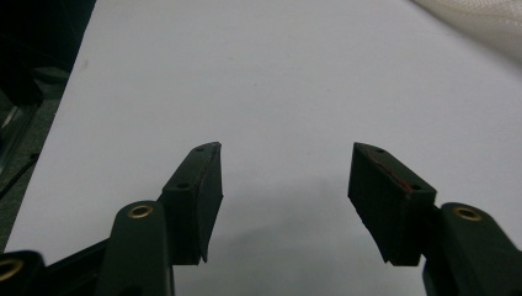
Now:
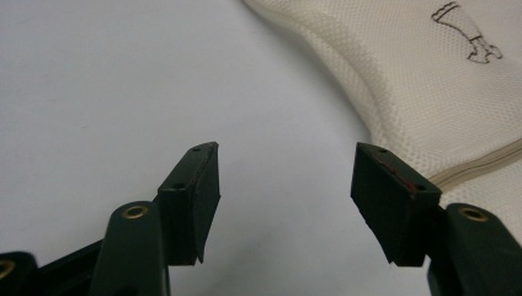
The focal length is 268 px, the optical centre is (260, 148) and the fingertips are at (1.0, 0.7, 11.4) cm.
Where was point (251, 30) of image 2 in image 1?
[446, 33]
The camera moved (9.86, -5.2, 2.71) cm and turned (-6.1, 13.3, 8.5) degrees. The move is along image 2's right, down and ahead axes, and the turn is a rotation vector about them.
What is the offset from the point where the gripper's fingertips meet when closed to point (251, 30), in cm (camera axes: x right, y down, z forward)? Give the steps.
Same point in image 1: (446, 33)
Lens distortion: small
Without the rotation = (446, 33) rotated by (6.1, -13.3, -8.5) degrees = (354, -7)
Disparity in x = 354 − 251 = 103 px
Pixels from centre = 354 − 260 = 94 px
Depth = (focal length × move right − pixels from centre × move ahead) ÷ disparity = (268 × 9.86 − 94 × 2.71) ÷ 103 = (2642.48 − 254.74) ÷ 103 = 2387.74 ÷ 103 = 23.2 cm
Right of the camera = (x − centre x) × depth ÷ focal length = (251 − 260) × 23.2 ÷ 268 = -0.8 cm
Down from the camera = (y − centre y) × depth ÷ focal length = (30 − 148) × 23.2 ÷ 268 = -10.2 cm
Offset = (right, down, depth) − fingertips = (-0.8, -10.2, 23.2) − (1.0, 0.7, 11.4) = (-1.8, -10.9, 11.8) cm
If I closed now, would that point be between the fingertips? no
